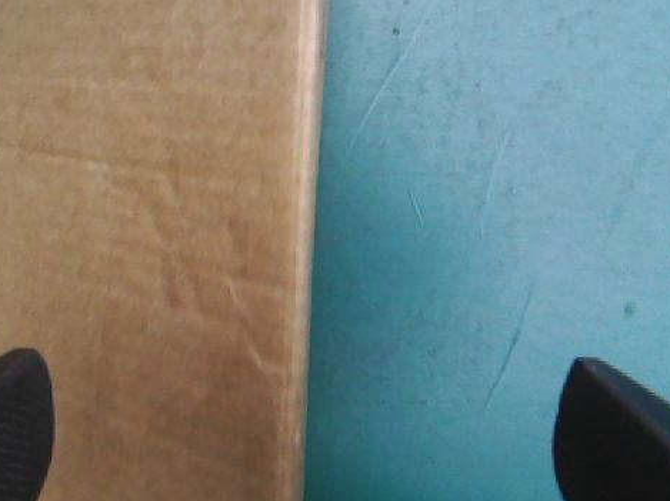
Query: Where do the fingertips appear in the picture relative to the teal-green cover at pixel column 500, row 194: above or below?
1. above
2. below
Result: 2
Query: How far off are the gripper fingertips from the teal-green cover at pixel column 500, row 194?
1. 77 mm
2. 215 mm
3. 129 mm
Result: 3
